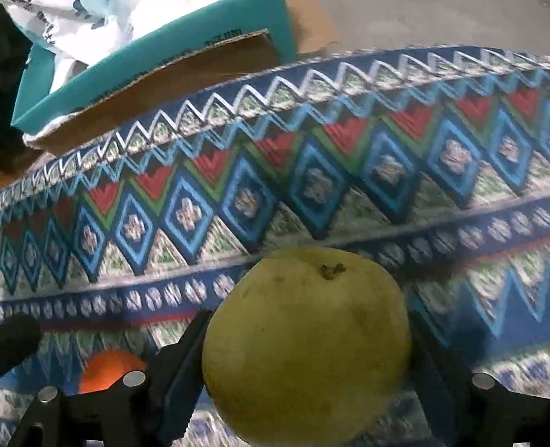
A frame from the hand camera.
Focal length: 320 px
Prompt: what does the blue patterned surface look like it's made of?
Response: it looks like woven or printed fabric.

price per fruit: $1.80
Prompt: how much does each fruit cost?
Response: $1.80 each

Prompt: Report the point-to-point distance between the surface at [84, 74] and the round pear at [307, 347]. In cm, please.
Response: about 33.6 cm

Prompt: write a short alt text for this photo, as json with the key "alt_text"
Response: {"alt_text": "a round yellow-green fruit between dark gripper fingers, above a patterned cloth"}

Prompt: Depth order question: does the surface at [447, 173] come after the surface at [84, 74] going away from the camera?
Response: no

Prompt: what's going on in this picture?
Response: a gripper's dark fingers are on either side of a round yellow-green fruit, with a blue patterned cloth behind it and something orange partly hidden at the lower left.

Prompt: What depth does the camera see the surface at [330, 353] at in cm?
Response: about 8.0 cm

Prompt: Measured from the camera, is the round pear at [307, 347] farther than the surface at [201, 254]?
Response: no

